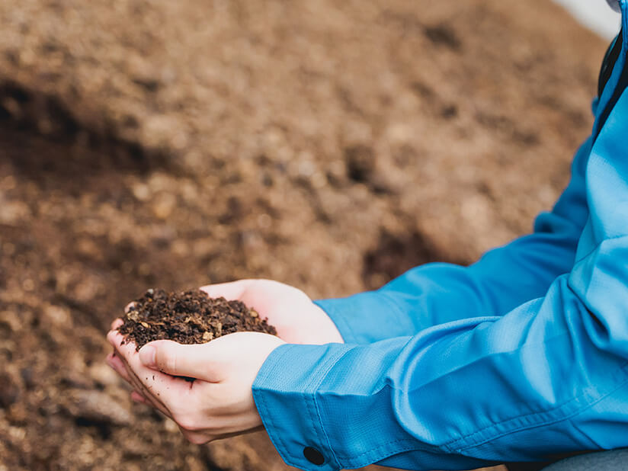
- How long is the sleeve cuff @ (297, 405) at its longest point, in centimetres? Digits only.
= 12.0
- Guess how far the sleeve cuff @ (297, 405) is from the lens. [centimetres] Digits only.
= 88.7
